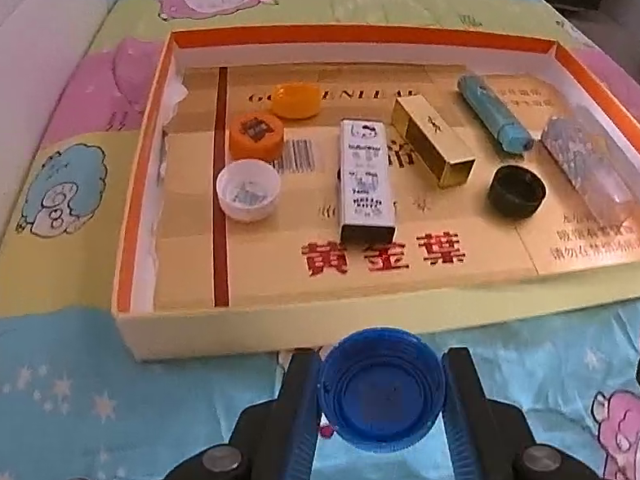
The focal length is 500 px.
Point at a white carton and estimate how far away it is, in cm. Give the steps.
Pixel: (366, 184)
Endpoints: (338, 183), (391, 183)
Size in the image = 391 - 338 = 53 px
Actual size ~ 2.6 cm
Distance = focal length * actual size / size in the image = 500 * 2.6 / 53 = 24.5 cm
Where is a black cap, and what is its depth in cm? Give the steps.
Pixel: (517, 190)
Endpoints: (491, 181), (540, 206)
Size in the image = sqrt((540 - 491)**2 + (206 - 181)**2) = 55 px
Actual size ~ 3.0 cm
Distance = focal length * actual size / size in the image = 500 * 3.0 / 55 = 27.3 cm
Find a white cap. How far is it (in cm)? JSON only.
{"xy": [249, 190], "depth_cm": 23.5}
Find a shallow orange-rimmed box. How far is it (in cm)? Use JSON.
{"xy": [421, 307], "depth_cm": 18.7}
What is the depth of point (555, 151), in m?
0.30
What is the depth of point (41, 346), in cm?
17.1
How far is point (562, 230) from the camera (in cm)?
26.2
